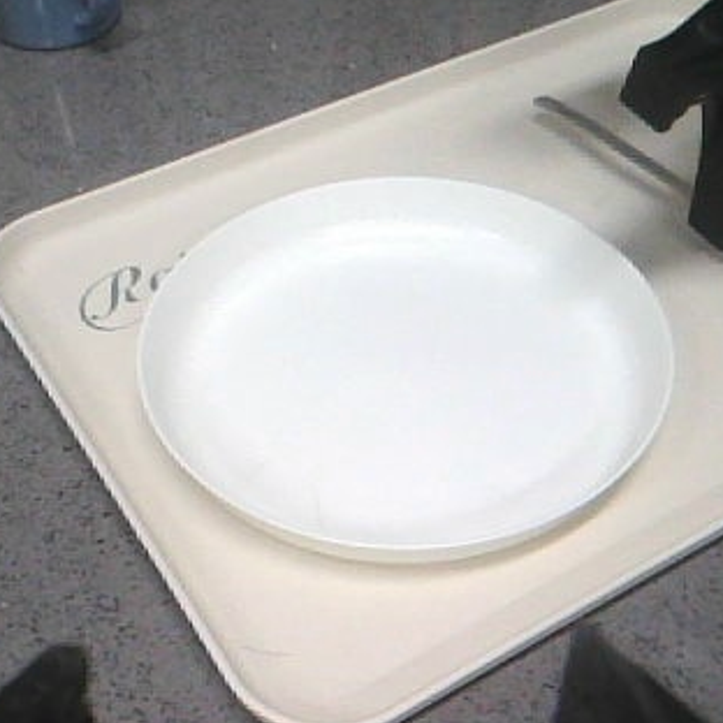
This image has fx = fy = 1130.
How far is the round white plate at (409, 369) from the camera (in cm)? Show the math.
True size: about 18.0 cm
Edge pixels: (140, 369), (670, 369)
Size in pixels = 670 - 140 = 530 px
Depth = focal length * true size / size in pixels = 1130 * 18.0 / 530 = 38.4 cm
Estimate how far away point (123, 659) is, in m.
0.334
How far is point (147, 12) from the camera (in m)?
0.581
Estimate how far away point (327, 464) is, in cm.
37.7
